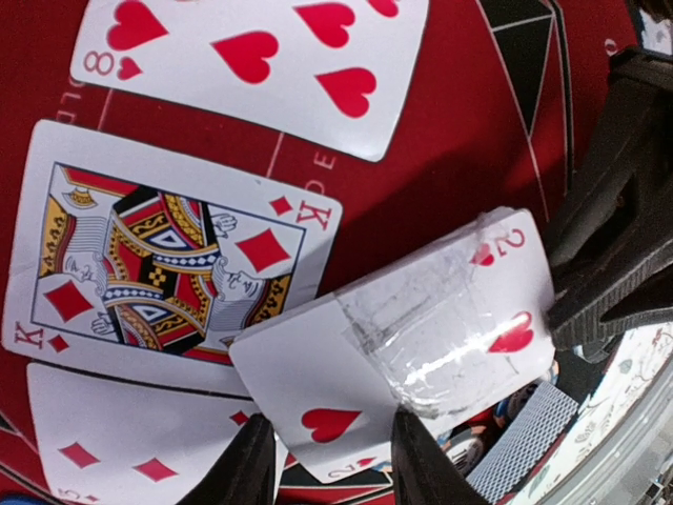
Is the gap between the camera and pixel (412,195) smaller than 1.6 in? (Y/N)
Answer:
N
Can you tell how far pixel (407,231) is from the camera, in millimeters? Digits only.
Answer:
102
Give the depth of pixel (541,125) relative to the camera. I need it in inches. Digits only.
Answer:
4.3
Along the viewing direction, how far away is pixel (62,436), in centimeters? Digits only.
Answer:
8.0
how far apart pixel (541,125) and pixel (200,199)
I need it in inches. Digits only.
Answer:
4.6
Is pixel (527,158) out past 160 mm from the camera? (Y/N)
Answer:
N
